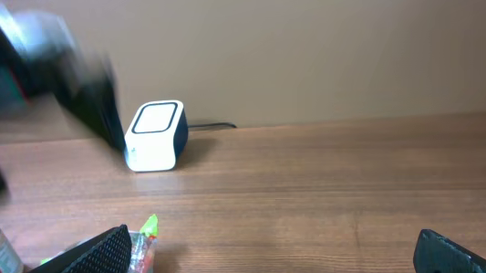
Compared with the jaws, is the scanner on the left or the right?
A. right
B. left
=> B.
Moving forward 30 cm along where it's aimed, does the hand stay short of the scanner?
A. Yes
B. No
=> A.
